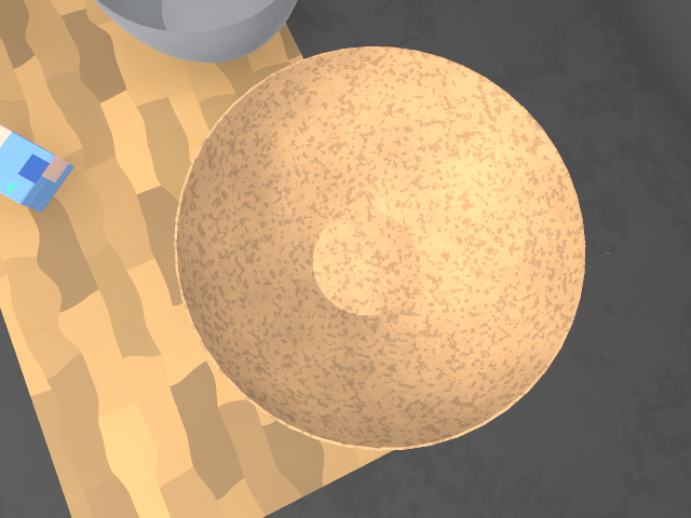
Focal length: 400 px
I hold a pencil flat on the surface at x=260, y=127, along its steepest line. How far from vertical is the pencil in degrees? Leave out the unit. 18
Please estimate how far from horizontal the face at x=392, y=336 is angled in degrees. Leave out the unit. 40
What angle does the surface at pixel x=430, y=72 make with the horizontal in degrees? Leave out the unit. 84
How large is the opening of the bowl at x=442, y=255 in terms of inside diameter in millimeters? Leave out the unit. 208
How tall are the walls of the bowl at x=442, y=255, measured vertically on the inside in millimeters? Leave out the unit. 99
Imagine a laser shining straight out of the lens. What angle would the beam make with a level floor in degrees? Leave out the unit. 81
